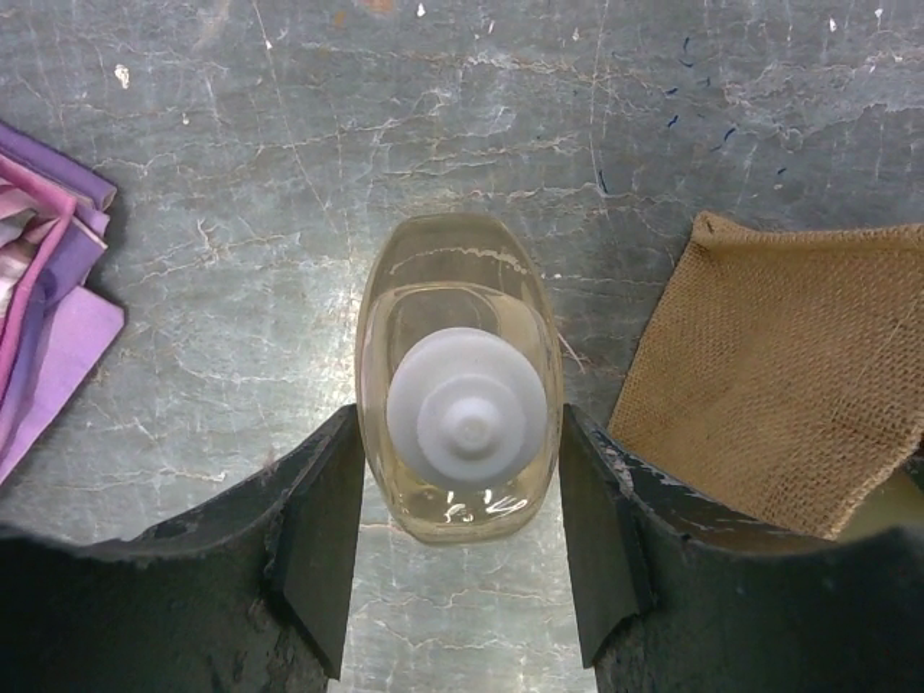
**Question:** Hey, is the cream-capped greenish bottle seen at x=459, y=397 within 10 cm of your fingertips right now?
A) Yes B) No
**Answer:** A

